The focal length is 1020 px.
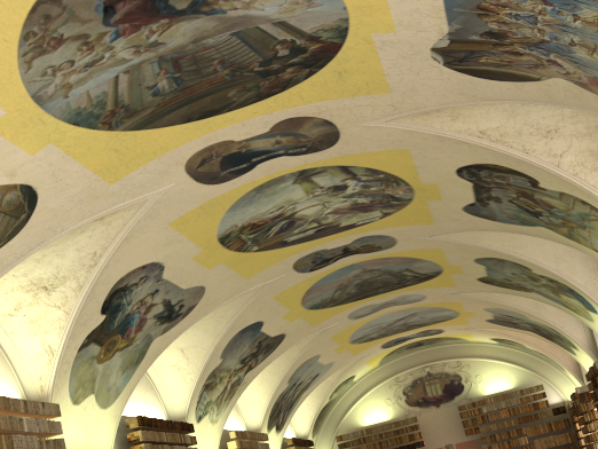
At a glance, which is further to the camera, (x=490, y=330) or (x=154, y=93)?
(x=490, y=330)

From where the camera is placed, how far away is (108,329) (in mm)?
18842

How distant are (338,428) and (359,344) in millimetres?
7580

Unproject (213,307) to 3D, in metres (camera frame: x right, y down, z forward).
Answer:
(-1.90, 1.85, 22.49)

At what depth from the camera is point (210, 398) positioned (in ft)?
87.3

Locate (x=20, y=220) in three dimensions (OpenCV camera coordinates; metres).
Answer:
(-3.88, -0.06, 13.96)

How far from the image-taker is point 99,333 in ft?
61.0

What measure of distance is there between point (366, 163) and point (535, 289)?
11.0m

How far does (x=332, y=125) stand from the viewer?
15.4 meters

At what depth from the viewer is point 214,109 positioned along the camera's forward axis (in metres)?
14.0

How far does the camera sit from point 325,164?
17.2m

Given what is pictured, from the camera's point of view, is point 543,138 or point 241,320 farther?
point 241,320

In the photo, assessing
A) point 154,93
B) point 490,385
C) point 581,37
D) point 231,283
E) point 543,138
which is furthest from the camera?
point 490,385

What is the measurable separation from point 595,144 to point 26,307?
31.5 ft

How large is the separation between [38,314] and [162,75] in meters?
6.43

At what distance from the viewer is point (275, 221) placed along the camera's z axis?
19589 millimetres

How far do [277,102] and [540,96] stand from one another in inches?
137

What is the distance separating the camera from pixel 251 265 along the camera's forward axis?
70.7ft

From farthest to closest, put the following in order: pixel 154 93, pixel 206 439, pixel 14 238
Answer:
1. pixel 206 439
2. pixel 14 238
3. pixel 154 93

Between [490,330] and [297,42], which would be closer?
[297,42]

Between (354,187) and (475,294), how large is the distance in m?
12.9

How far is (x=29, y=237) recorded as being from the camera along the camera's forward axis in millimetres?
14484

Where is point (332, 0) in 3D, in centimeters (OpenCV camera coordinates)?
(36, -247, 1147)
